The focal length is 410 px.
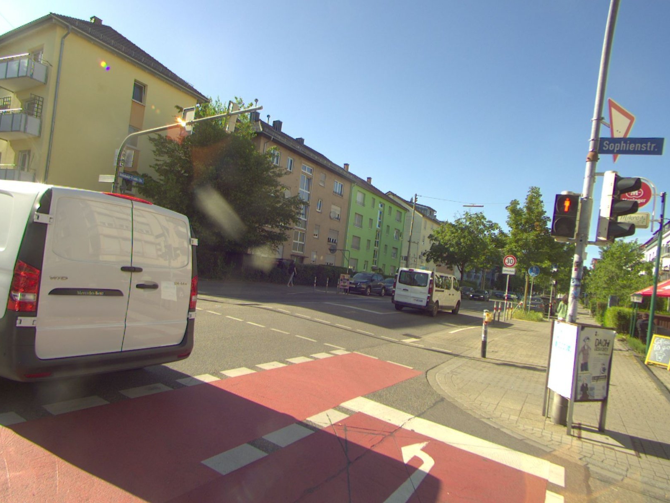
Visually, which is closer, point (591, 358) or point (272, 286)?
point (591, 358)

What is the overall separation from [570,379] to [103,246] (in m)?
5.31

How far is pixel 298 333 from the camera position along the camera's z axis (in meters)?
9.21

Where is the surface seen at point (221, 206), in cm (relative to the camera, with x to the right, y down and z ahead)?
(-568, -213, 2043)

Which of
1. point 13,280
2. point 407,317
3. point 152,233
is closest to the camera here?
point 13,280

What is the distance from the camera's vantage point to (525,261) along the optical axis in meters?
25.1

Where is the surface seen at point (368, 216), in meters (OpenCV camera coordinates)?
(4.38, -4.50, 55.07)

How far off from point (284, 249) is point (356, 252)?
1491cm

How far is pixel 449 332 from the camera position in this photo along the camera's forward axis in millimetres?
14208

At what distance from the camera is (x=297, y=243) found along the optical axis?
138ft

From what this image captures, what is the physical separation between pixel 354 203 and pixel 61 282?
48.9 meters

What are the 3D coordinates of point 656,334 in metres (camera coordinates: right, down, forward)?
(10.47, 2.62, 14.05)

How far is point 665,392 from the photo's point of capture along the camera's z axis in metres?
7.99

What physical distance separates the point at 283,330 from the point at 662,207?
444 inches

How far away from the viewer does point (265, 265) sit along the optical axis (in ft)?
91.4

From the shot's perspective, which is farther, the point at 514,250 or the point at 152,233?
the point at 514,250

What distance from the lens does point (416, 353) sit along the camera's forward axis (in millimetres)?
9314

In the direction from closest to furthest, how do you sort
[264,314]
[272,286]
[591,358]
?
1. [591,358]
2. [264,314]
3. [272,286]

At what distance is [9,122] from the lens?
2067 cm

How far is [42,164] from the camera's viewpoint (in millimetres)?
20985

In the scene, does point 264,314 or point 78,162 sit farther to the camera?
point 78,162

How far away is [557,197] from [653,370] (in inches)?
321

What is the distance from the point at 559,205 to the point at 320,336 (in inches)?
219
